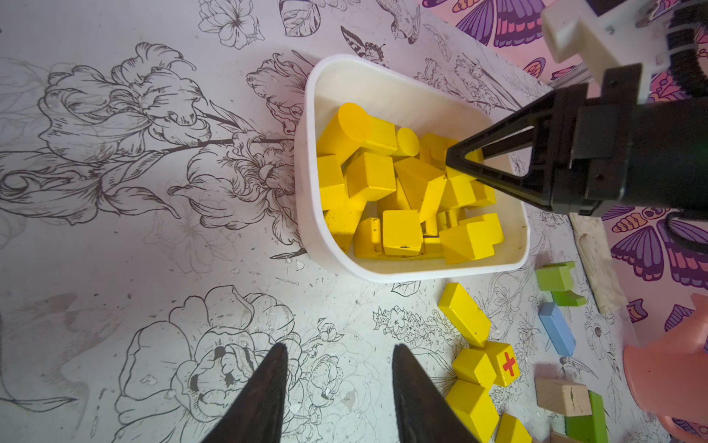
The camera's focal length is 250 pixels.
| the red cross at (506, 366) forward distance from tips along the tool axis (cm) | 9.4 |
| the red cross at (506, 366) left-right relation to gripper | right |
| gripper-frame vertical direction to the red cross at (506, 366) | down |
